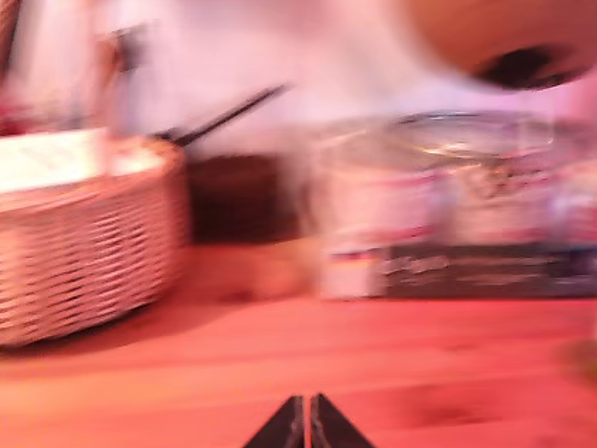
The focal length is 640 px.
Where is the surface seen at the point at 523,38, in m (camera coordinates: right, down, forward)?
(0.187, -0.153, 0.553)

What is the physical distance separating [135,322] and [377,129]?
305 mm

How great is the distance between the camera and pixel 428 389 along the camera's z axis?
0.444 meters

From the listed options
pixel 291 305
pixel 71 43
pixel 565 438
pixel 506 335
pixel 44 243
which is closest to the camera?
pixel 565 438

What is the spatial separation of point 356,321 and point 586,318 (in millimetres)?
199

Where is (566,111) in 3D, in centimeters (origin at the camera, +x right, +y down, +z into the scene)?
(32.4, -13.5, 80.2)

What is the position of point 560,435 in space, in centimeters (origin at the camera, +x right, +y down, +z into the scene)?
(16.6, 13.5, 40.3)

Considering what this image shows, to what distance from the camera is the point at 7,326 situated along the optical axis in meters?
0.446

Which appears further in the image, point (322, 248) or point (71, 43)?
point (71, 43)

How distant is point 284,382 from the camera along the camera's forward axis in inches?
17.50

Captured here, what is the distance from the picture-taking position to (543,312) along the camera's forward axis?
560 mm

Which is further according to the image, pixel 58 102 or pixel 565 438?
pixel 58 102

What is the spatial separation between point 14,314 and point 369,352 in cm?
26.1

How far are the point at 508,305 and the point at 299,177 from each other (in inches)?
10.56

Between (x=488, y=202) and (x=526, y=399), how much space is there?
17.8 cm

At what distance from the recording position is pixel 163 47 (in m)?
0.655

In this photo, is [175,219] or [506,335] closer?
[506,335]

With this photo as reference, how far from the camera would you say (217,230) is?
68.8cm

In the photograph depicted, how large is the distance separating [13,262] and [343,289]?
0.887ft

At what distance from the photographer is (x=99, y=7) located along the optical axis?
631 millimetres

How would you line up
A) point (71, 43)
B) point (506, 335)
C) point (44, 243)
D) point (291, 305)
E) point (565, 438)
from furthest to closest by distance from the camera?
point (71, 43) → point (291, 305) → point (506, 335) → point (44, 243) → point (565, 438)

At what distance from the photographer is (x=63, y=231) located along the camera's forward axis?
44.7 centimetres

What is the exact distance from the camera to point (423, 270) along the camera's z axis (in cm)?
56.2
